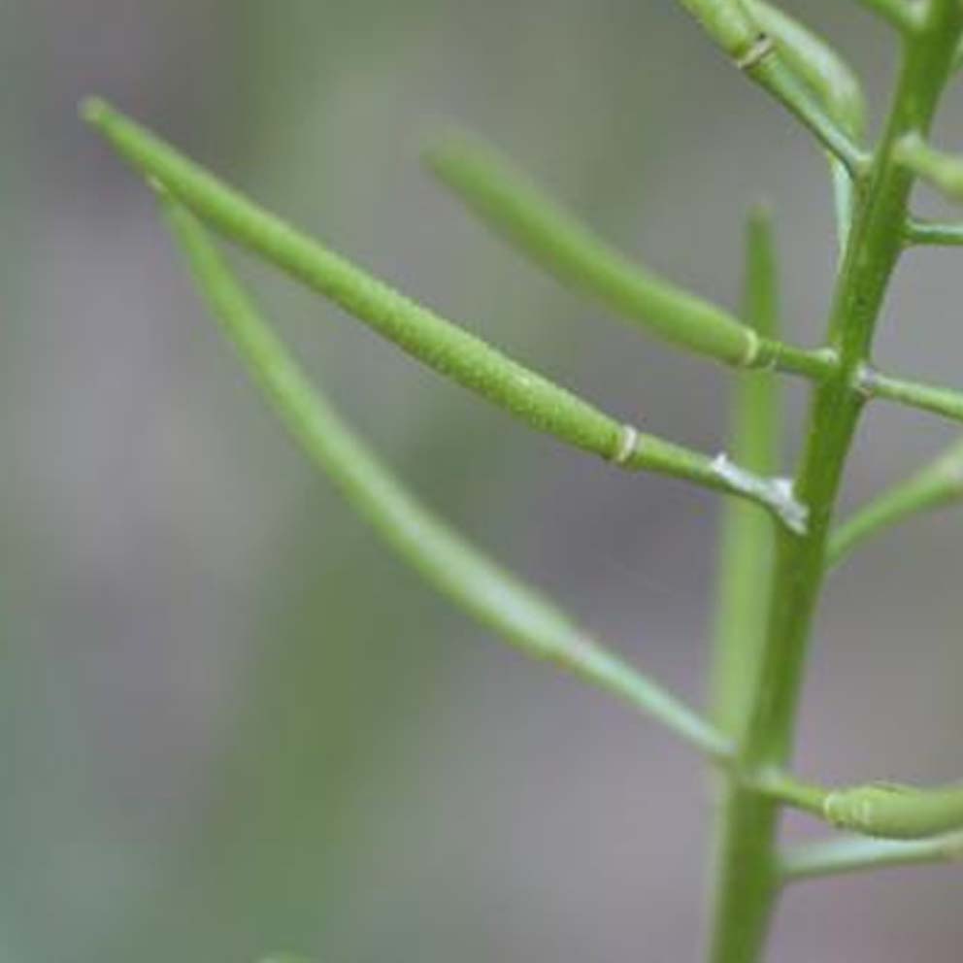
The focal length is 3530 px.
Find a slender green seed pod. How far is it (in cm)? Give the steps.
Position in the image: (429, 329)
Edges: (85, 114), (802, 527)
Size in pixels = sqrt((802 - 85)^2 + (527 - 114)^2) = 827 px
Real size: about 2.2 cm
Distance from the camera = focal length * real size / size in pixels = 3530 * 2.2 / 827 = 9.4 cm
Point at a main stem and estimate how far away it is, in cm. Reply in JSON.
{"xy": [848, 402], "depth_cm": 9.5}
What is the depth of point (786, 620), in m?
0.100
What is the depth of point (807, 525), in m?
0.098
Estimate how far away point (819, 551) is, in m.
0.099
